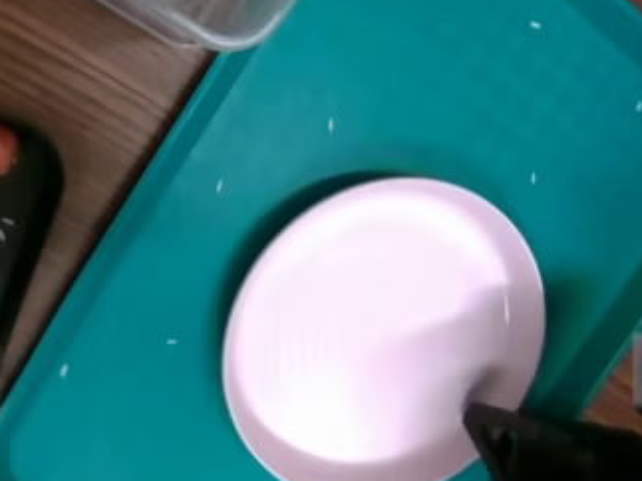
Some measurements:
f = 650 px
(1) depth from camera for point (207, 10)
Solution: It's about 30.1cm away.
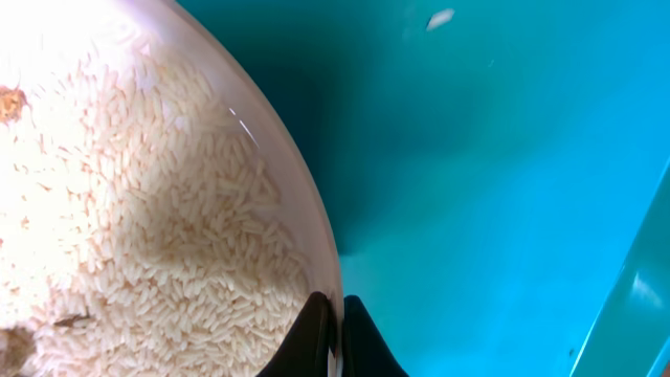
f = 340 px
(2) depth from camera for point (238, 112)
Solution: It's about 9.0cm away.
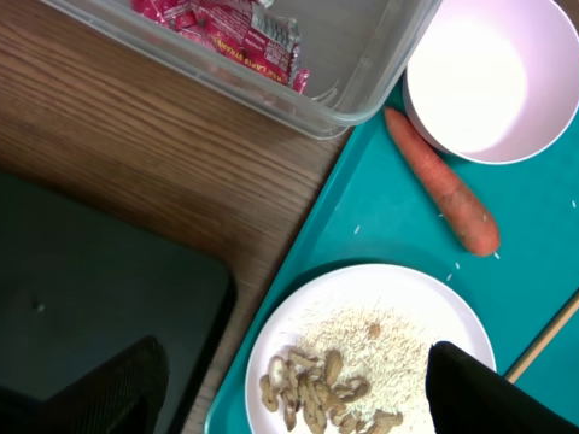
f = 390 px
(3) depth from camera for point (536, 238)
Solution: It's about 30.2cm away.
